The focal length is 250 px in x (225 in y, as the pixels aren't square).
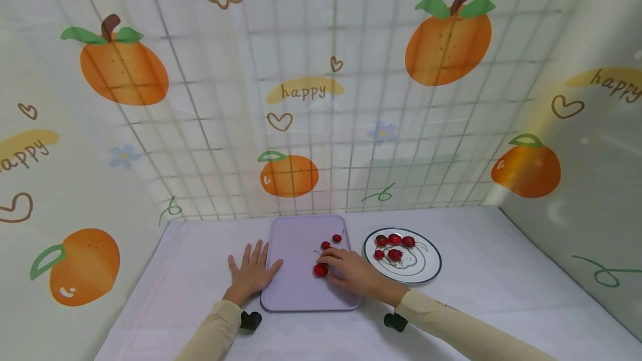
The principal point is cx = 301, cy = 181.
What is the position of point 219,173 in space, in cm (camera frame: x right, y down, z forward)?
(-22.4, -2.3, 67.6)

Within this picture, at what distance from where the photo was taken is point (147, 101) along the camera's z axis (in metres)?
0.529

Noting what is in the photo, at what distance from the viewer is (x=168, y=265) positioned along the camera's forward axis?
64.7cm

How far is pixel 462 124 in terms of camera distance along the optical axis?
565mm

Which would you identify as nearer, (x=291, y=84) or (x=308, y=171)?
(x=291, y=84)

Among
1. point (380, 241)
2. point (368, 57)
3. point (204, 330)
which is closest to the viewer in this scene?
point (204, 330)

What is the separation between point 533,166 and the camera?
611mm

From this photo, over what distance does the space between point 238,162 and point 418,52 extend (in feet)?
1.547

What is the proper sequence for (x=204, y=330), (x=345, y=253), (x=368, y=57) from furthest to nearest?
(x=345, y=253), (x=368, y=57), (x=204, y=330)

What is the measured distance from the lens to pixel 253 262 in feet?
2.041

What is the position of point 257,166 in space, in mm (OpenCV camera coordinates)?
(-114, -42, 638)

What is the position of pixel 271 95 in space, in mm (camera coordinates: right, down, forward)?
(-63, -196, 509)

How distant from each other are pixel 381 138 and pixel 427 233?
31.5cm

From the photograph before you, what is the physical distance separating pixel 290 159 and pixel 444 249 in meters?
0.453

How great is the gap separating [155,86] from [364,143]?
1.540 feet

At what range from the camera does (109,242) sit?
546mm

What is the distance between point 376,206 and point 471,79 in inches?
16.54

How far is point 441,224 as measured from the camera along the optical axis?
2.300 ft

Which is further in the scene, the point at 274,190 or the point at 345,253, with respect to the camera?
the point at 274,190

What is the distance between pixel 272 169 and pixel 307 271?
29.3cm

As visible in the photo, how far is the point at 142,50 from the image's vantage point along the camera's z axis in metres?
0.460

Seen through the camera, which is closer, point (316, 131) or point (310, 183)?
point (316, 131)

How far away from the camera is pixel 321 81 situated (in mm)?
502
